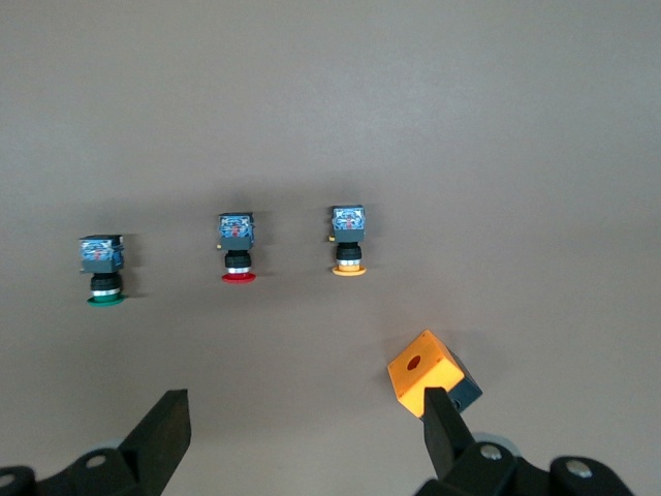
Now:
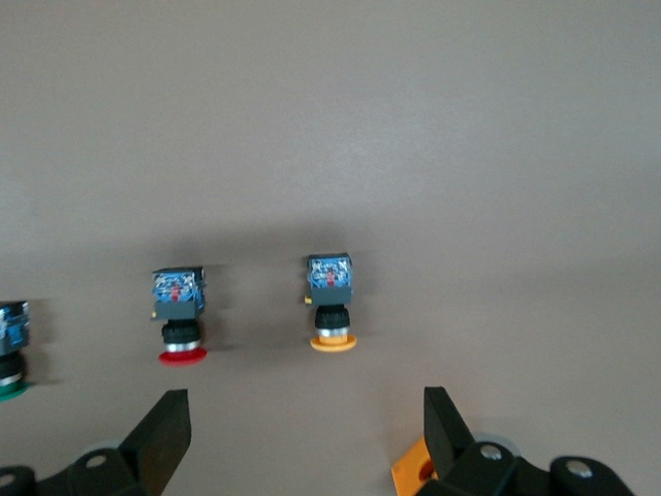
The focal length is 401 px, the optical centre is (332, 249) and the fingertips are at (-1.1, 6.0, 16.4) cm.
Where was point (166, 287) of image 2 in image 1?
[229, 226]
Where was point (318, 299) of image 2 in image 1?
[339, 237]
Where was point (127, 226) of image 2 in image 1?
[197, 181]
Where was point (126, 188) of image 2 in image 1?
[196, 152]
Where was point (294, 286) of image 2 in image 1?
[321, 229]
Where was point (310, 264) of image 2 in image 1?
[334, 212]
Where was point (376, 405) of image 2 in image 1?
[378, 319]
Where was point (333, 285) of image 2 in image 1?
[351, 227]
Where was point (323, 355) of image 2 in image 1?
[341, 279]
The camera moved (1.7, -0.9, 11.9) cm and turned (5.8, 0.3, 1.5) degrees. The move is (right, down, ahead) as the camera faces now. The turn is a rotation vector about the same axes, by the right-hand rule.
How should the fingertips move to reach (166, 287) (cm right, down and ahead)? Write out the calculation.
Match in image 1: (229, 226)
Lens distortion: small
With the camera's turn undone = (229, 226) rotated by (-5.8, -0.3, -1.5) degrees = (227, 269)
Disparity in x = 227 − 166 = 61 px
Pixels from centre = 227 − 332 = -105 px
Depth = (focal length × move right − pixels from centre × move ahead) ÷ disparity = (401 × 1.7 − (-105) × 11.9) ÷ 61 = (681.7 − (-1249.5)) ÷ 61 = 1931.2 ÷ 61 = 31.7 cm
Right of the camera = (x − centre x) × depth ÷ focal length = (166 − 332) × 31.7 ÷ 401 = -13.1 cm
Down from the camera = (y − centre y) × depth ÷ focal length = (287 − 249) × 31.7 ÷ 401 = 3.0 cm
From the fingertips = (right, down, depth) − fingertips = (-13.1, 3.0, 31.7) − (-1.1, 6.0, 16.4) = (-12.0, -3.0, 15.3) cm
Between the fingers? no
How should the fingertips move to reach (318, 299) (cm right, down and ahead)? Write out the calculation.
Match in image 1: (339, 237)
Lens distortion: small
With the camera's turn undone = (339, 237) rotated by (-5.8, -0.3, -1.5) degrees = (337, 277)
Disparity in y = 277 − 299 = -22 px
Pixels from centre = 277 − 249 = 28 px
Depth = (focal length × move down − pixels from centre × move ahead) ÷ disparity = (401 × (-0.9) − 28 × 11.9) ÷ (-22) = (-360.9 − 333.2) ÷ (-22) = -694.1 ÷ (-22) = 31.6 cm
Right of the camera = (x − centre x) × depth ÷ focal length = (318 − 332) × 31.6 ÷ 401 = -1.1 cm
Down from the camera = (y − centre y) × depth ÷ focal length = (299 − 249) × 31.6 ÷ 401 = 3.9 cm
From the fingertips = (right, down, depth) − fingertips = (-1.1, 3.9, 31.6) − (-1.1, 6.0, 16.4) = (0.0, -2.1, 15.2) cm
Between the fingers? no
